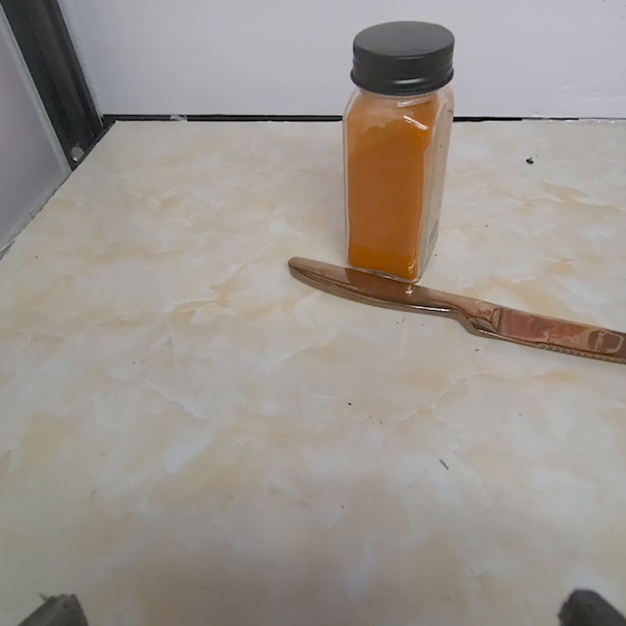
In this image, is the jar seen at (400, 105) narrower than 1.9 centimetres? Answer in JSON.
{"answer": false}
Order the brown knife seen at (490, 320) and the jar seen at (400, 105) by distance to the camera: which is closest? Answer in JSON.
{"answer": "jar"}
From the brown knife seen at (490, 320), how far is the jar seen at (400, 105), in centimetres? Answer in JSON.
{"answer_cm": 10.2}
